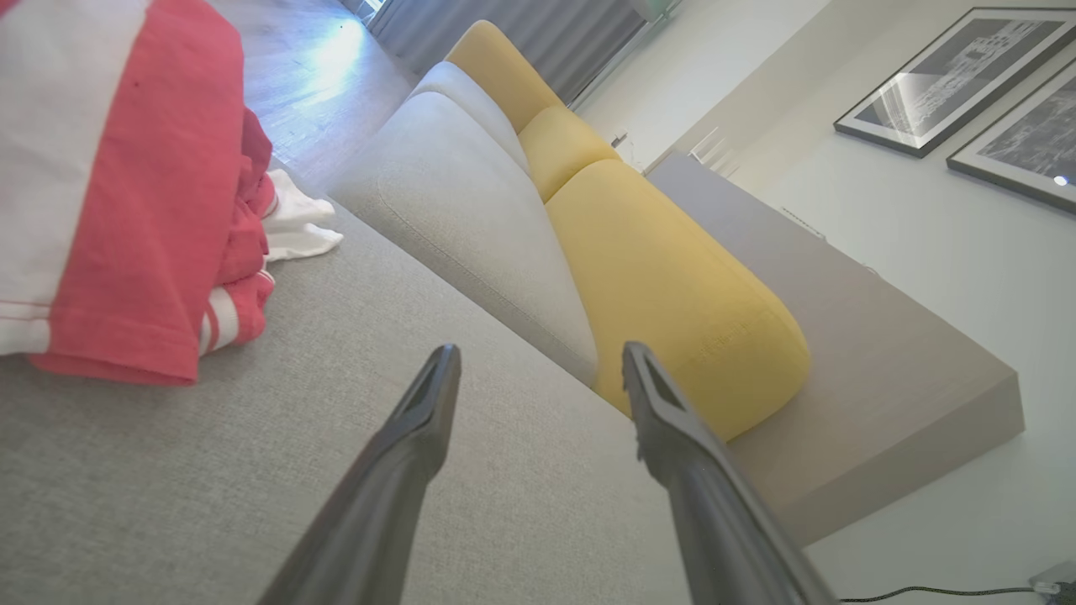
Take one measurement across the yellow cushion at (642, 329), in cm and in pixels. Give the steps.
Physical size ~ 42.4 cm
Edges: (596, 381), (719, 244)
Size in pixels = sqrt((719 - 596)**2 + (381 - 244)**2) = 184 px
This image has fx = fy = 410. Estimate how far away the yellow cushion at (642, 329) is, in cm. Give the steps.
Distance = focal length * physical size / size in pixels = 410 * 42.4 / 184 = 94.5 cm
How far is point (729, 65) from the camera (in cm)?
194.1
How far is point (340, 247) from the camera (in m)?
0.351
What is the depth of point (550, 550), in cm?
29.4
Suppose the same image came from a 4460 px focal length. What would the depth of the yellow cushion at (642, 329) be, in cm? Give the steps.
Distance = focal length * physical size / size in pixels = 4460 * 42.4 / 184 = 1027.7 cm
